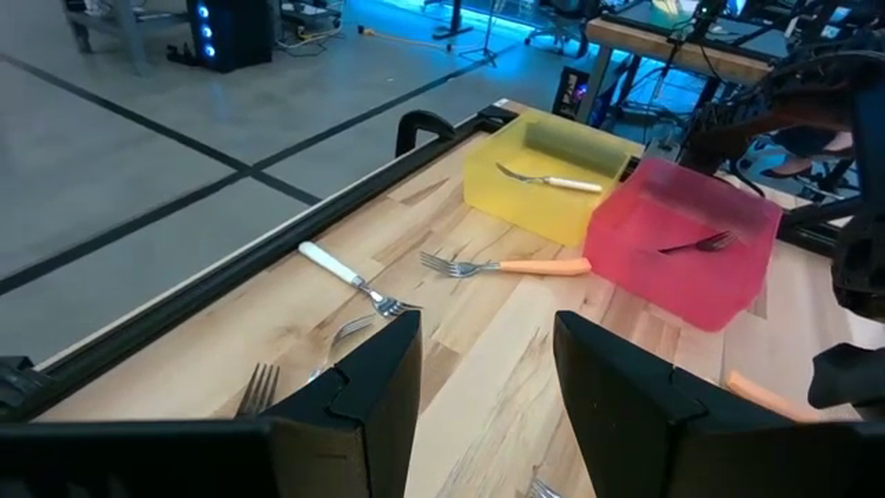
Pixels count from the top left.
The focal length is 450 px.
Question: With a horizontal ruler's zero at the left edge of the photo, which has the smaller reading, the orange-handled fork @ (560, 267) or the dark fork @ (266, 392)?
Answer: the dark fork

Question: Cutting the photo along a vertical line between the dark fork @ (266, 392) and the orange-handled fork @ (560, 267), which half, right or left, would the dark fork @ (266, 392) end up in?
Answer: left

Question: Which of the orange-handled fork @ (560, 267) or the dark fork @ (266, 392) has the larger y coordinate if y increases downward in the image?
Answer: the dark fork

